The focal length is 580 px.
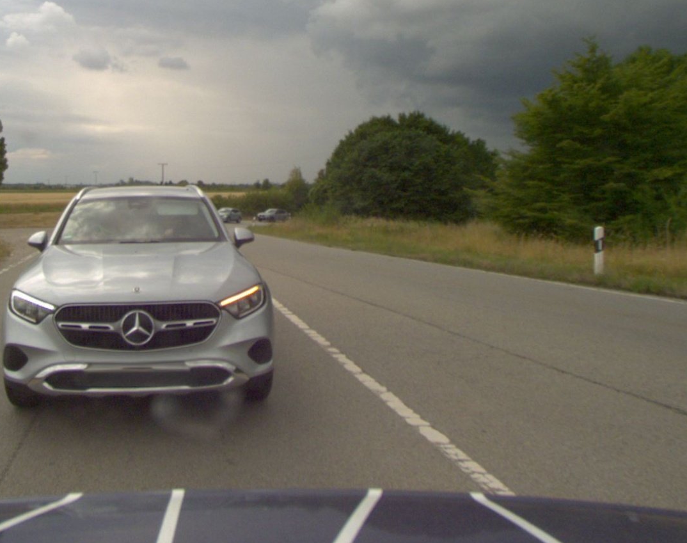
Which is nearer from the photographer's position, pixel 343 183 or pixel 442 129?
pixel 343 183

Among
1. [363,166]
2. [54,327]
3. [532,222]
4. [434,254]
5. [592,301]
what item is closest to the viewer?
[54,327]

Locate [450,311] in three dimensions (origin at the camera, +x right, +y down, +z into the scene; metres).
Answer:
(1.35, 0.53, 9.14)

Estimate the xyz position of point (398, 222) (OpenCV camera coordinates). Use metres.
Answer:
(2.54, -2.71, 33.21)

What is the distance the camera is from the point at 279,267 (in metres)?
13.7

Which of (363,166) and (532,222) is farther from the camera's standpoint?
(363,166)

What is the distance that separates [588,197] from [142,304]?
21.0 meters

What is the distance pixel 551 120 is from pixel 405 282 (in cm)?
1107

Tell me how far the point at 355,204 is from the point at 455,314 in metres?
29.2

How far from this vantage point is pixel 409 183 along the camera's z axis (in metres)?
37.0

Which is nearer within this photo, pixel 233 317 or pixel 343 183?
pixel 233 317

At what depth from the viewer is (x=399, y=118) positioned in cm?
4778

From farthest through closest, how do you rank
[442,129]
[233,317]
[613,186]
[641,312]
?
1. [442,129]
2. [613,186]
3. [641,312]
4. [233,317]

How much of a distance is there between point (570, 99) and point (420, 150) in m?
16.2

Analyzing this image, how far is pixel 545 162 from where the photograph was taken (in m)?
21.9

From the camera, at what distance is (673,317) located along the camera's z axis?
993 cm

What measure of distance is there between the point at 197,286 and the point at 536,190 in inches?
794

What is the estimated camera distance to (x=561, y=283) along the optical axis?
1284cm

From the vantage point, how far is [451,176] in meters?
37.4

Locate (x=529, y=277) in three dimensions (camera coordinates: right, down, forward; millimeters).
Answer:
(3473, 55, 13355)

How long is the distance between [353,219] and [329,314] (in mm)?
27826

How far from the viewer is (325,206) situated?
39.6 meters

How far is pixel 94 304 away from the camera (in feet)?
11.6
